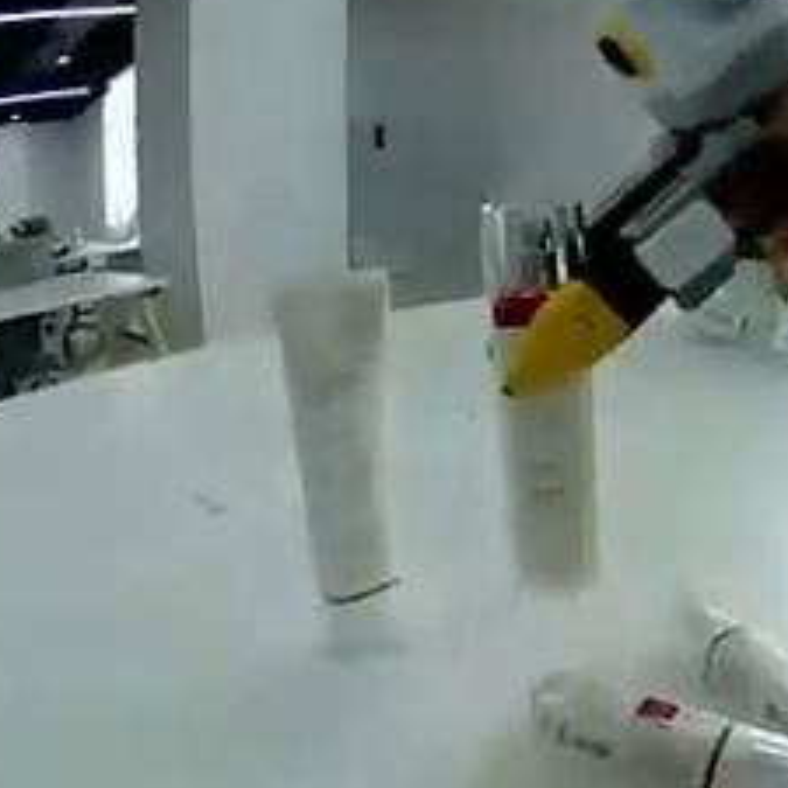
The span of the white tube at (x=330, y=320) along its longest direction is 155 millimeters.
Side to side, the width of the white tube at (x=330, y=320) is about 40 millimeters.
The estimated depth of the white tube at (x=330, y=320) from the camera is 309 millimeters.
